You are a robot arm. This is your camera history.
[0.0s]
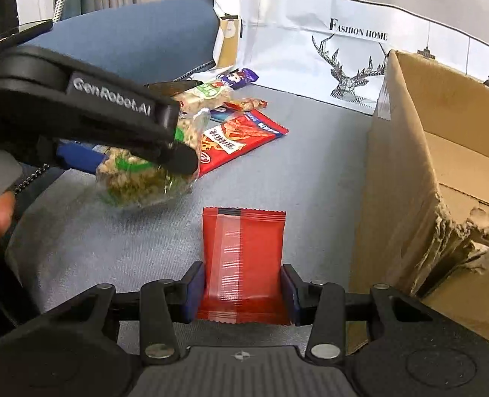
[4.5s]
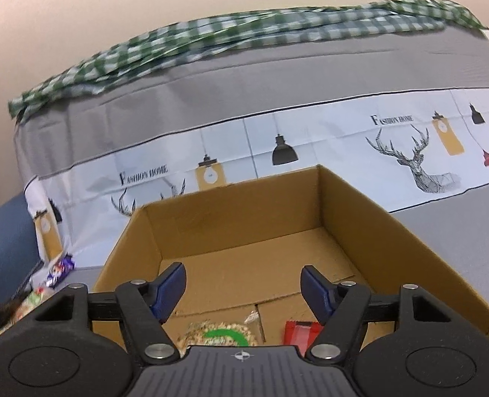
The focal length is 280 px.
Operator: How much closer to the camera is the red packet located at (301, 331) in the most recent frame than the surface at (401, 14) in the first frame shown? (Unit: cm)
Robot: 17.6 cm.
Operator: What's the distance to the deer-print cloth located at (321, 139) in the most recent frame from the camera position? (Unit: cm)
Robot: Approximately 61.5 cm.
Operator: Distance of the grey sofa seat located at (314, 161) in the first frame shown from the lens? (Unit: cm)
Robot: Approximately 31.9 cm.
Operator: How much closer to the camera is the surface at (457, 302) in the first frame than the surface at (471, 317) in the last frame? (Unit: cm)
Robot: 5.2 cm.
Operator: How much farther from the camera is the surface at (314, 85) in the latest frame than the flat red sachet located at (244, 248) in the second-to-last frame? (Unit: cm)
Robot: 48.4 cm.
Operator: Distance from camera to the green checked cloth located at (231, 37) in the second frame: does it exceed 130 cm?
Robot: No.
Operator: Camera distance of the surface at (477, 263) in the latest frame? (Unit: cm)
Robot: Approximately 29.4 cm.
